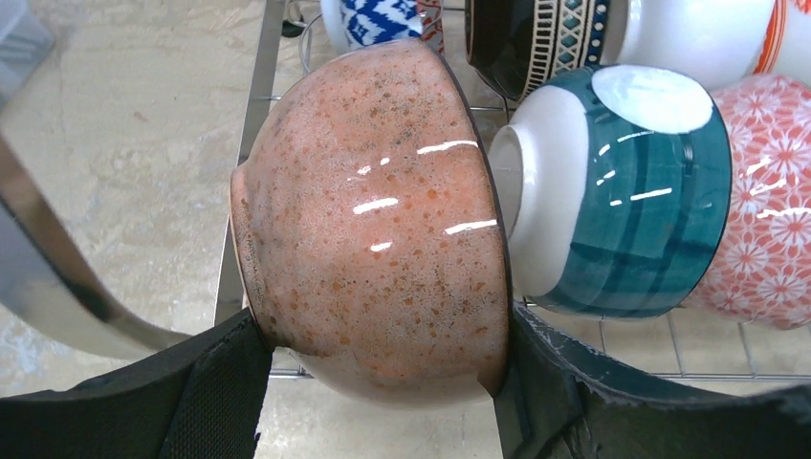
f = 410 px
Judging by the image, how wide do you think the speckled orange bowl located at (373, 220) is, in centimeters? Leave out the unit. 6.6
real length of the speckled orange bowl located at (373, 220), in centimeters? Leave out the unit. 9.4
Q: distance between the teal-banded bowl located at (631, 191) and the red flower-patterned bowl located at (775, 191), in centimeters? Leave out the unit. 5.7
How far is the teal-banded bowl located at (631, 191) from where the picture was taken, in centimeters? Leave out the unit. 13.6
